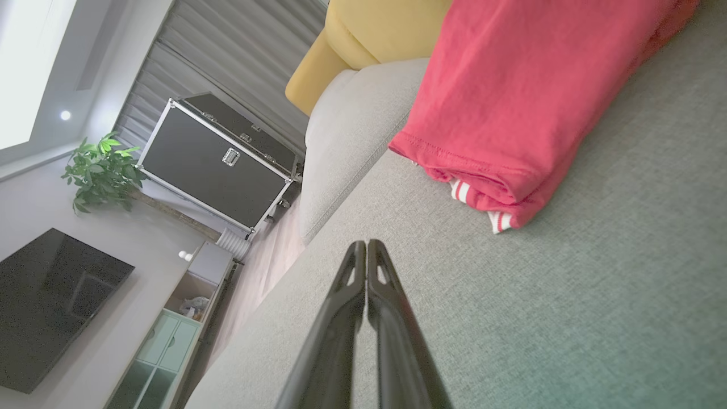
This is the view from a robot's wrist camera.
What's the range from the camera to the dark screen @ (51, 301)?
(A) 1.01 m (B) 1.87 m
B
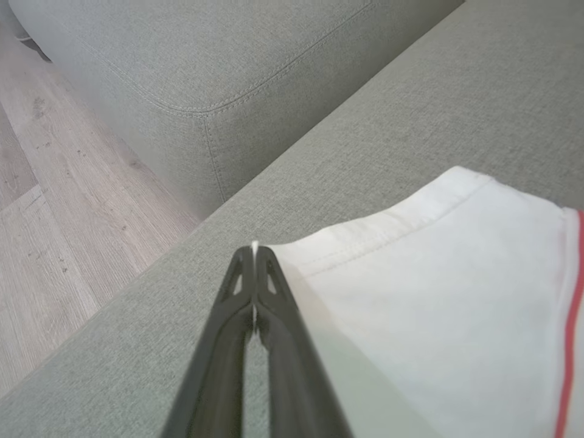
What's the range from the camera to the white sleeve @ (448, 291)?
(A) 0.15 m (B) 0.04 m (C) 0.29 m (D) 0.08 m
A
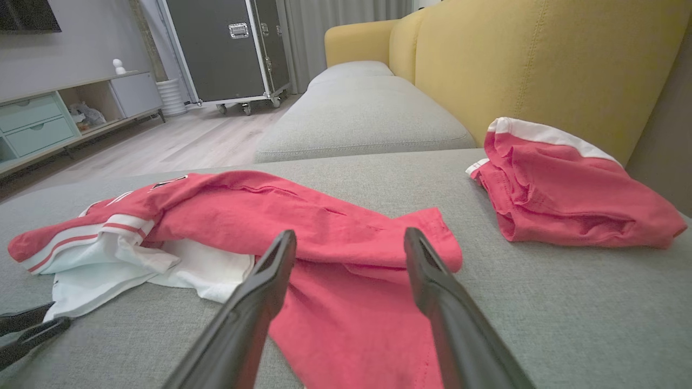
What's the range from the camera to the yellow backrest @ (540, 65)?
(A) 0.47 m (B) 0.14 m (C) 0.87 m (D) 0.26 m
A
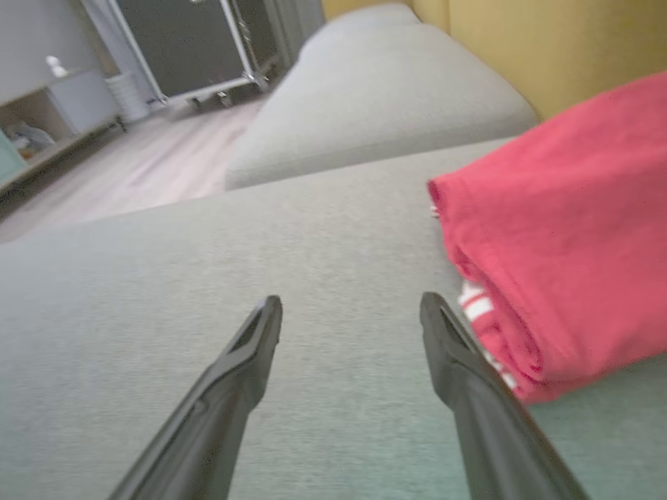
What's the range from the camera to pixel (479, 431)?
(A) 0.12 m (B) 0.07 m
B
